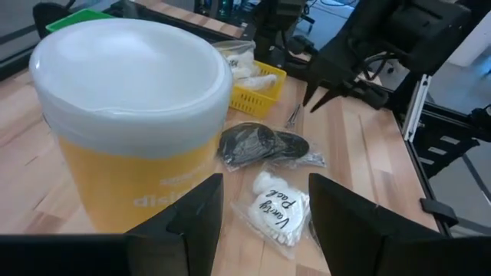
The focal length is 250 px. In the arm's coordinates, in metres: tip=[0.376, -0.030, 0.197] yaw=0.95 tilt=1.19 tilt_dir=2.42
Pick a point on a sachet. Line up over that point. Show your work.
Sachet: pixel (275, 211)
Where the gripper would land: below the picture
Error right in the picture ~ 0.066 m
Error up in the picture ~ 0.102 m
Picture right, in the arm's axes = (cos(yaw), sin(yaw)) = (cos(0.95), sin(0.95)) = (0.582, 0.813)
Picture up, in the arm's axes = (-sin(yaw), cos(yaw)) = (-0.813, 0.582)
Move = error right * picture right + error up * picture up = 0.066 * (0.582, 0.813) + 0.102 * (-0.813, 0.582) = (-0.045, 0.113) m
Target = tip + move = (0.376, -0.030) + (-0.045, 0.113) = (0.331, 0.083) m
Distance to move = sqrt((-0.045)**2 + 0.113**2) = 0.122 m
Lined up already (within 0.02 m)? 0.122 >= 0.02, so no
